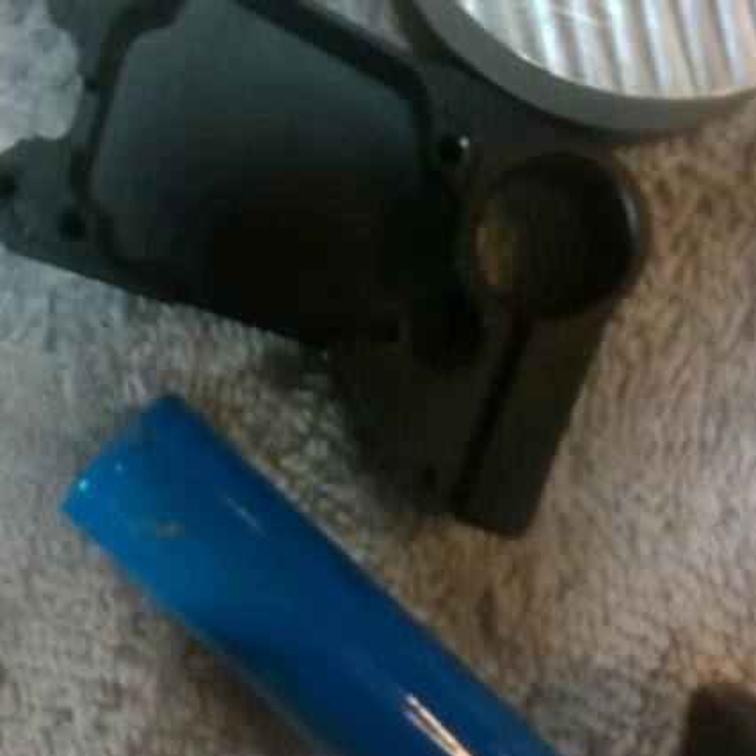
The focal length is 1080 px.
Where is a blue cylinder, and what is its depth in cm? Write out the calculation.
Pixel: (185, 514)
Edges: (285, 716), (394, 601)
Apparent span = √((394 - 285)² + (716 - 601)²) = 158 px
True span ≈ 1.7 cm
Depth = focal length × true span / apparent span = 1080 × 1.7 / 158 = 11.6 cm
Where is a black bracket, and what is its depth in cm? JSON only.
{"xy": [264, 168], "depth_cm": 11.0}
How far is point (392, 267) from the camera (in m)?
0.110
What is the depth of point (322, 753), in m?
0.118
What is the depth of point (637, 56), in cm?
9.7
